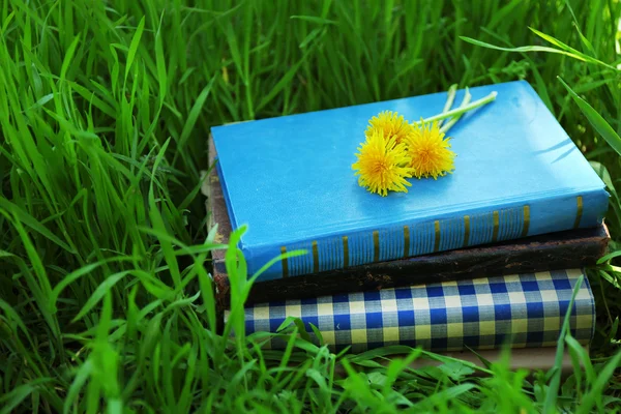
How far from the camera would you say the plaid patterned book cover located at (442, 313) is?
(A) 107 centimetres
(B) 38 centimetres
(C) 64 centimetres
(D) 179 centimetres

C

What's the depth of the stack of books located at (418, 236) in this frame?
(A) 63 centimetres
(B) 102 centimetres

A

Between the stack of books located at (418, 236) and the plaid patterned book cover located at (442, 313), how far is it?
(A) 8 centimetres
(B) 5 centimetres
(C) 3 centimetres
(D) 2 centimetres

B

